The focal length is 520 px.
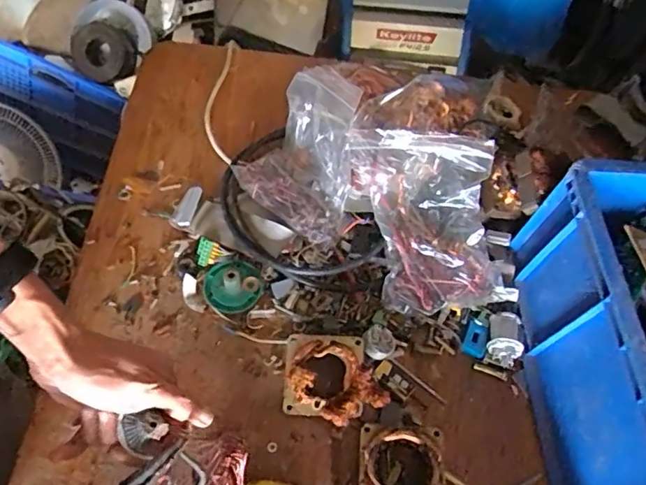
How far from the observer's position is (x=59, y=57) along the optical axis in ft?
3.904

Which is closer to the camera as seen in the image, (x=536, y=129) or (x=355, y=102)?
(x=355, y=102)

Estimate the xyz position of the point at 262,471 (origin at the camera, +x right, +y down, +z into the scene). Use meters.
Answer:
(-0.062, 0.232, 0.531)

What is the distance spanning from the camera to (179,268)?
2.063ft

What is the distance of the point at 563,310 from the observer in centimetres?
62.5

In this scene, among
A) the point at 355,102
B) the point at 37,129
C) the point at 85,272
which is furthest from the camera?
the point at 37,129

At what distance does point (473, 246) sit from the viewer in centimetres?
60.1

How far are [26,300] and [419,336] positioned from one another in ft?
1.352

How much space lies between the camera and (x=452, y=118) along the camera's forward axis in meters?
0.671

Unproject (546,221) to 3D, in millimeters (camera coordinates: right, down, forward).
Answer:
(251, -23, 585)

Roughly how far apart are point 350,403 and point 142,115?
510 millimetres

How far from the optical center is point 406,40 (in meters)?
1.041

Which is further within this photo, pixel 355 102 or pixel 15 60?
pixel 15 60

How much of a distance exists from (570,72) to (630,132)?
0.353m

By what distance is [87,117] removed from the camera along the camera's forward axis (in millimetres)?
1281

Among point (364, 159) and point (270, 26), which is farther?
point (270, 26)

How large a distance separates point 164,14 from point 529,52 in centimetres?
81.0

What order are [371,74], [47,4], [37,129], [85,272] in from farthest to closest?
1. [37,129]
2. [47,4]
3. [371,74]
4. [85,272]

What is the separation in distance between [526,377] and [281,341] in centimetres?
28.7

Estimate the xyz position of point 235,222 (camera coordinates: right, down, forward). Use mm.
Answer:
(-108, -24, 640)

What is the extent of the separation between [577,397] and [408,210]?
10.82 inches

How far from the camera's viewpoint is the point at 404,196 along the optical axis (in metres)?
0.642

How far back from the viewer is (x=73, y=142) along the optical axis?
1334 mm
